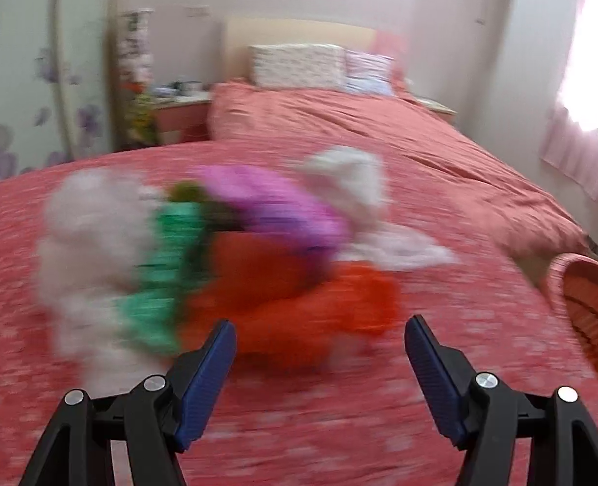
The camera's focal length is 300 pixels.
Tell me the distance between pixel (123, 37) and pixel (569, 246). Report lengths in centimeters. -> The distance separating pixel (123, 37) and pixel (569, 246) is roughly 283.9cm.
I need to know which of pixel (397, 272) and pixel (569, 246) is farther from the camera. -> Between pixel (397, 272) and pixel (569, 246), the more distant from the lens is pixel (569, 246).
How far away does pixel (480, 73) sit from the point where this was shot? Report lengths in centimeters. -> The camera sees pixel (480, 73) at a depth of 239.2cm.
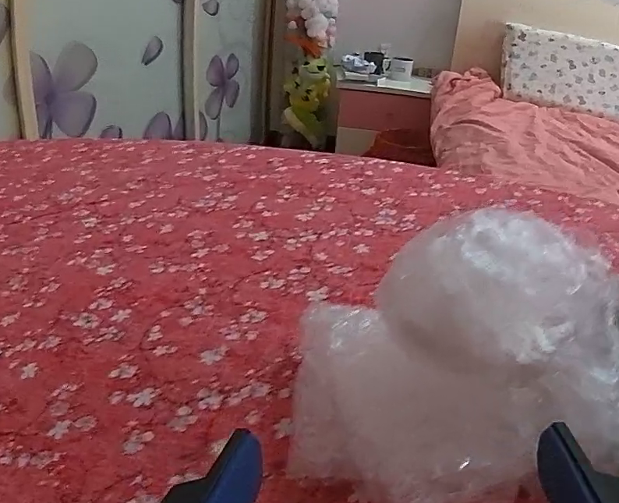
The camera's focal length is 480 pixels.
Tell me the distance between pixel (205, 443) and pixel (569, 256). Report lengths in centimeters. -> The distance separating pixel (205, 443) and pixel (569, 256) is roughly 16.0cm.
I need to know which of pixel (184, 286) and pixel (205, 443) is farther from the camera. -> Between pixel (184, 286) and pixel (205, 443), the more distant from the lens is pixel (184, 286).
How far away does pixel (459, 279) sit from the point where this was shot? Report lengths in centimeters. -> The camera sees pixel (459, 279) at a depth of 14.9cm.
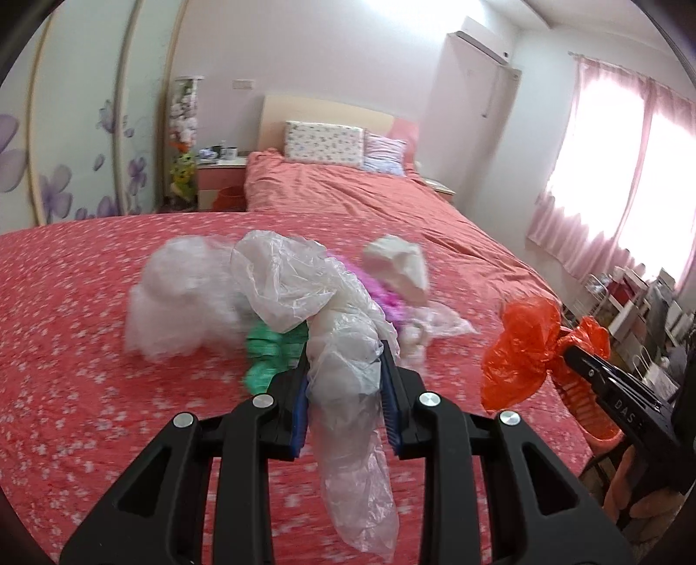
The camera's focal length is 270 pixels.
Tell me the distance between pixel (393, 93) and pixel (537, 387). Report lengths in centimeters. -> The distance separating pixel (393, 93) and pixel (537, 387) is roughly 270.3cm.
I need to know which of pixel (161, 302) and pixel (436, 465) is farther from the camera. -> Between pixel (161, 302) and pixel (436, 465), the more distant from the lens is pixel (161, 302).
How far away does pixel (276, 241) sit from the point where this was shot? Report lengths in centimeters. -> The camera sees pixel (276, 241) at a depth of 12.2cm.
